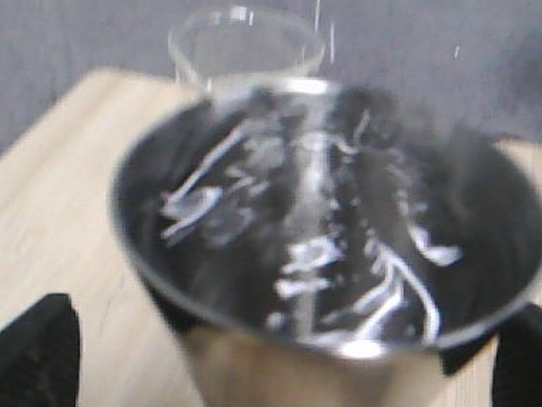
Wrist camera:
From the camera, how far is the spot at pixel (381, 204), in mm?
107 mm
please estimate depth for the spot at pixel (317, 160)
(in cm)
10.7 cm
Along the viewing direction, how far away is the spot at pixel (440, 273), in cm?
10.8 cm
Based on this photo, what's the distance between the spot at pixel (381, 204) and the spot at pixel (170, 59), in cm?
27.5 cm
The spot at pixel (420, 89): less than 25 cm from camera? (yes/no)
no
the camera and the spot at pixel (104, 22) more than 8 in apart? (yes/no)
yes
